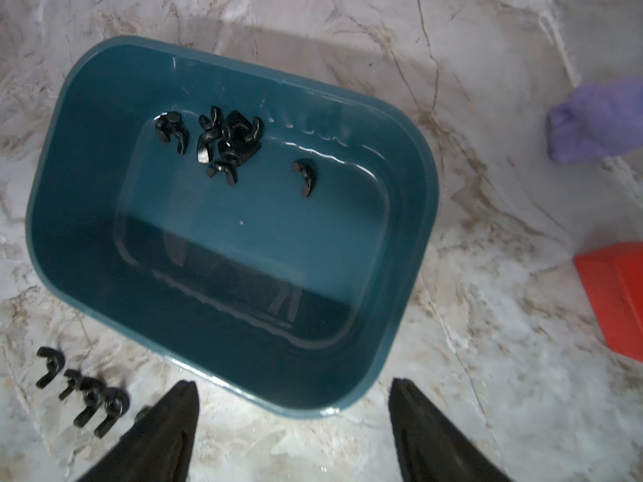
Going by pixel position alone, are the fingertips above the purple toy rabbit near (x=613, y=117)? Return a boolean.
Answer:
False
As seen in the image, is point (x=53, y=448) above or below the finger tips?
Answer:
Below
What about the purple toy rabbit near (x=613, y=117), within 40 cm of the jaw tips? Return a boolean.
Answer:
True
